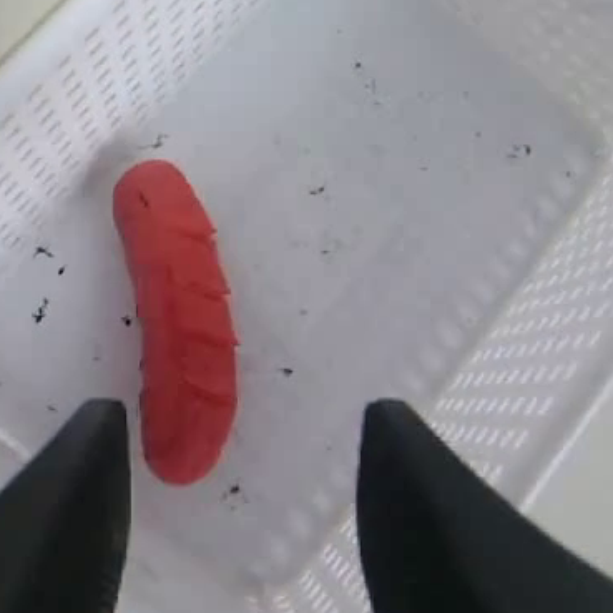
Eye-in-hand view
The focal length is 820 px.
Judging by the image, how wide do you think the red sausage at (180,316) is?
About 27 millimeters, judging by the image.

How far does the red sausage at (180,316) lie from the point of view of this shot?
It's roughly 232 millimeters from the lens.

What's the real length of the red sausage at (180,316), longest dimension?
96 millimeters end to end.

